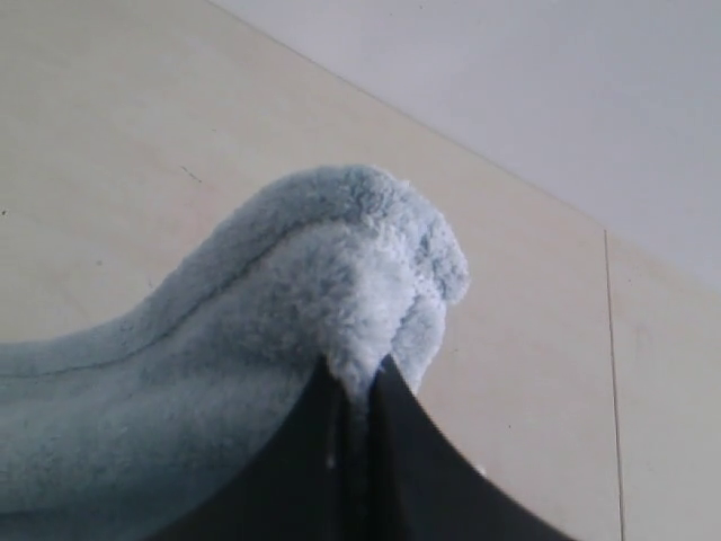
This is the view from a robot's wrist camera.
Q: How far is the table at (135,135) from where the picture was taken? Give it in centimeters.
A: 49.8 centimeters
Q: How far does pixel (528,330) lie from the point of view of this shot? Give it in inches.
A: 22.7 inches
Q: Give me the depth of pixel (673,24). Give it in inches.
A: 20.4 inches
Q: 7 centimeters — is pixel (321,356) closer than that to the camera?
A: nope
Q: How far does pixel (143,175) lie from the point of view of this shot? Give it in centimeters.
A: 47.9 centimeters
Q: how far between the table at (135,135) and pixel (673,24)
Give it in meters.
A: 0.501 meters
